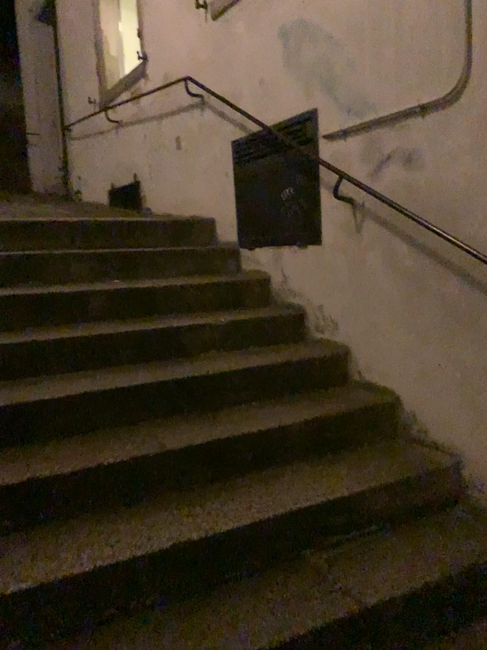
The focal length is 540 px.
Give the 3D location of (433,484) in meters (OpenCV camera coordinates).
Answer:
(0.72, 0.63, 2.04)

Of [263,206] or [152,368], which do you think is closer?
[152,368]

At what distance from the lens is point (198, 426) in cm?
204

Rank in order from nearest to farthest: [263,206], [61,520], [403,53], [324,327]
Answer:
[61,520], [403,53], [324,327], [263,206]

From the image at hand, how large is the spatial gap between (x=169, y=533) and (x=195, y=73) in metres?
2.96

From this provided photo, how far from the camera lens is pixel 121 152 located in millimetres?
4781

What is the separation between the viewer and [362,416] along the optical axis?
227cm

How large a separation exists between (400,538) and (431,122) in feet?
4.85

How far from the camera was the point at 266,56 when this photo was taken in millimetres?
2826

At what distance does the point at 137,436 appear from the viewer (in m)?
1.95

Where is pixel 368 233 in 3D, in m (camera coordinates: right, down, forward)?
(0.54, -0.36, 2.33)

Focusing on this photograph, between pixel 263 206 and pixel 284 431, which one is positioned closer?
pixel 284 431

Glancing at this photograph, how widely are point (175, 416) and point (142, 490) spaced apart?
1.17 ft

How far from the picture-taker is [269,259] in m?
2.99

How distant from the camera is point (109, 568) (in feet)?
4.95

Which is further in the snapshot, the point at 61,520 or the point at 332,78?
the point at 332,78

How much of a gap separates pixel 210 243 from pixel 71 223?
0.87m

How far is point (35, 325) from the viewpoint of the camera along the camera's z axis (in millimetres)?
2406

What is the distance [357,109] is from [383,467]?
147 centimetres

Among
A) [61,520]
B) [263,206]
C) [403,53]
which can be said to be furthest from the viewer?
[263,206]

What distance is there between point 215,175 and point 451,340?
6.34 feet

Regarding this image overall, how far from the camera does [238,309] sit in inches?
112

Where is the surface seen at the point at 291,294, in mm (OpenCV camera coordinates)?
(259, -123, 2840)
